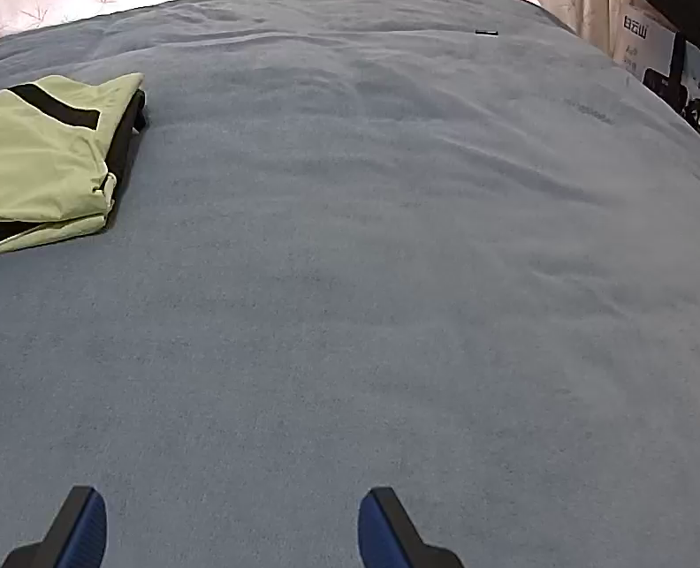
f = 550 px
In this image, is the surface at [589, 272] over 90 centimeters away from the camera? no
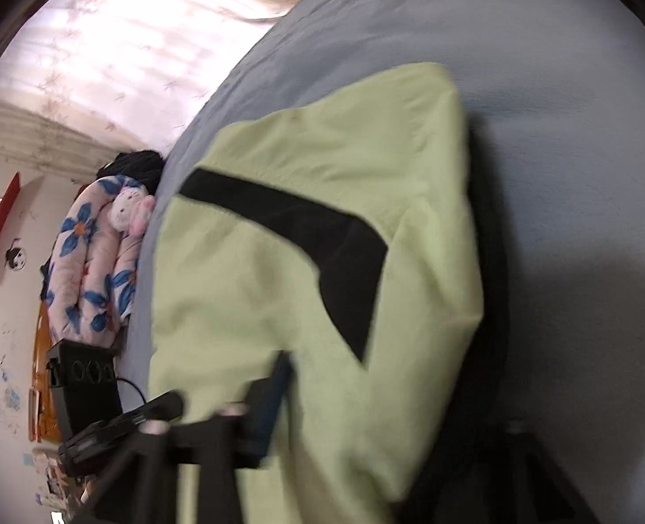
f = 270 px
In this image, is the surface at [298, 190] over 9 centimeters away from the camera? yes
